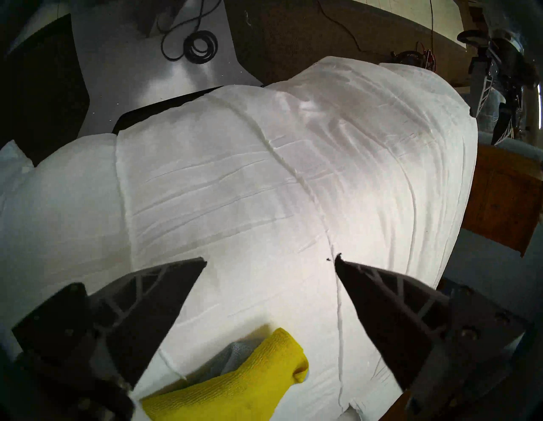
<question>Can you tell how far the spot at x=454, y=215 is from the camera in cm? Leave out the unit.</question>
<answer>59.2</answer>
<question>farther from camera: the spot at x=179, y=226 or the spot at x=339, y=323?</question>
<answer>spot at x=339, y=323</answer>
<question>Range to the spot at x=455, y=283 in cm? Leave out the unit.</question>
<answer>205.4</answer>
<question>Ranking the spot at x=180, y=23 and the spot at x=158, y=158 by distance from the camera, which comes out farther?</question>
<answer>spot at x=180, y=23</answer>
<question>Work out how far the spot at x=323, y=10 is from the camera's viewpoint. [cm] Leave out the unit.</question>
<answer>94.8</answer>
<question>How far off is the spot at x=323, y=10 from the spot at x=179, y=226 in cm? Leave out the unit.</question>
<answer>137.5</answer>
